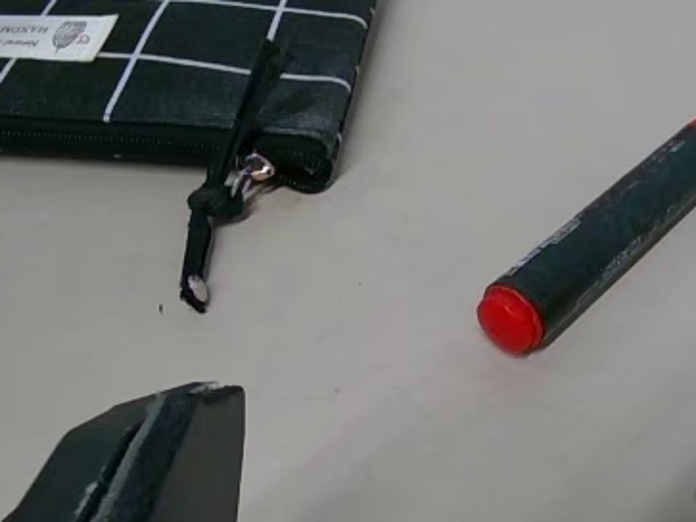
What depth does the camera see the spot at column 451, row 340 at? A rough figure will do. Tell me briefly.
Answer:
7 in from the camera.
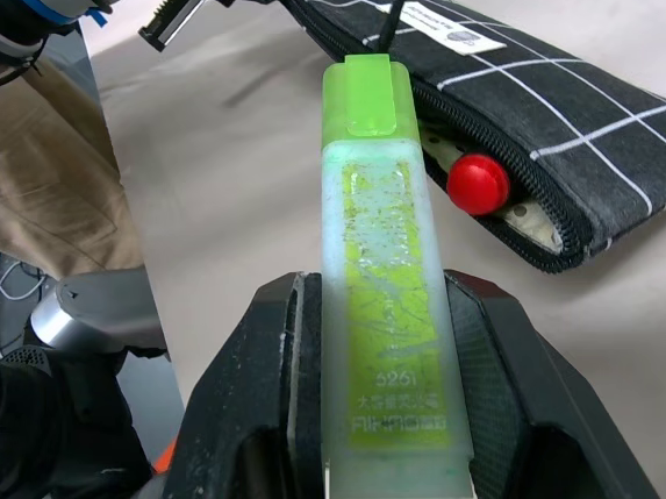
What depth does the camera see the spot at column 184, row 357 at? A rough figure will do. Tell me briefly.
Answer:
9 in from the camera.
